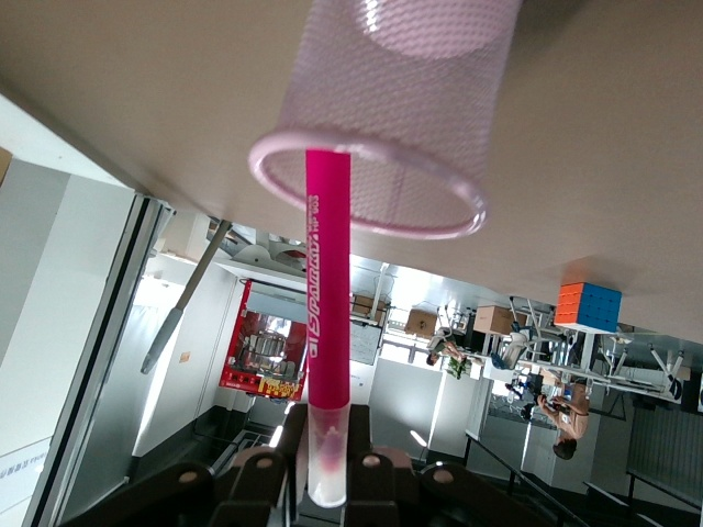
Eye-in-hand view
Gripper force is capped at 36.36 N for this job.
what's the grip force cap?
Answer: 36.36 N
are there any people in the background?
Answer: Yes, there are people in the room behind the table.
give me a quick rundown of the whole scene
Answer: The view is upside down, with the gripper holding a pink pen-like marker near a pink mesh cup on a beige surface. Behind it is a bright room with people, cardboard boxes, some metal framing and a red machine that looks like a popcorn maker.
Which one is less deep in the scene, the spot at [80, 40] or the pink marker at [327, 328]?
Answer: the pink marker at [327, 328]
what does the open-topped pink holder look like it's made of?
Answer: It looks like painted metal mesh with a solid rim.
